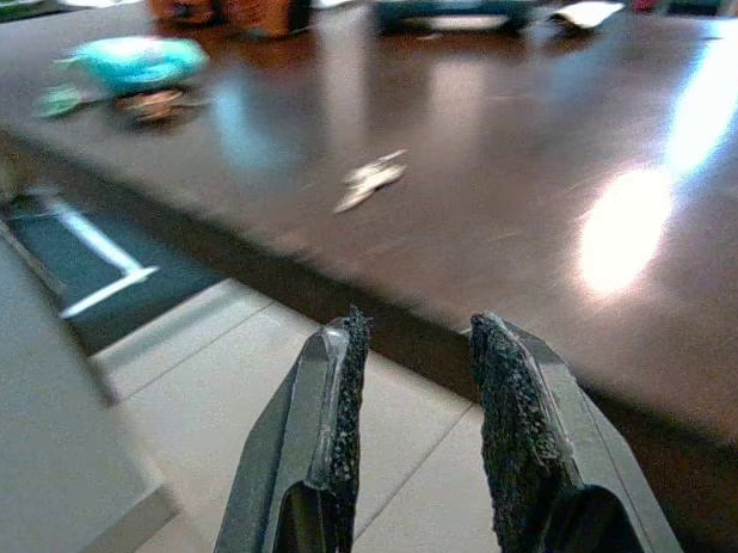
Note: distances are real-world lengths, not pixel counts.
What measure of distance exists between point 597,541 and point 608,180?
0.19m

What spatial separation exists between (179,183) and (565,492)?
22.8 cm

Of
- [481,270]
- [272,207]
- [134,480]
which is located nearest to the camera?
[481,270]

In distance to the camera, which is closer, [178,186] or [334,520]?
[334,520]

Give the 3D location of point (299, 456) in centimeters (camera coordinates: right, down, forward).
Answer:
(-1.0, 2.7, 7.1)

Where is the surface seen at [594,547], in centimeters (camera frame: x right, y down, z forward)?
(3.2, 3.9, 6.9)

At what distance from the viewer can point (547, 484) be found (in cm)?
7.1

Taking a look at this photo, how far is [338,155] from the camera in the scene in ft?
0.85

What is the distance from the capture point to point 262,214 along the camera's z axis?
215 mm

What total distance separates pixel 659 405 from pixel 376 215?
12.6 centimetres

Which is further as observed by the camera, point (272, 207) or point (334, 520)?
point (272, 207)

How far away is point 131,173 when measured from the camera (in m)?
0.26

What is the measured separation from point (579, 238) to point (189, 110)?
0.882 ft

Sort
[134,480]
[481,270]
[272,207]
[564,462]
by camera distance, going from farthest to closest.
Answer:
[134,480] > [272,207] > [481,270] > [564,462]

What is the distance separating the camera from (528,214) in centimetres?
20.4

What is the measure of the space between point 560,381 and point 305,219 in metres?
0.15

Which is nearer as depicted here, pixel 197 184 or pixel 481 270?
pixel 481 270

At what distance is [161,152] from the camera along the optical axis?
0.913ft

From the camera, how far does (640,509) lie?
64mm

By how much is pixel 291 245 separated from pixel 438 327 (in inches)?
2.81

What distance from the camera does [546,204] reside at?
0.21 metres

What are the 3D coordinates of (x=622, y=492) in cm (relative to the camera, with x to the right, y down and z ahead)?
(3.5, 3.0, 6.6)

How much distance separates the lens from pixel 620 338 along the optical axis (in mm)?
143
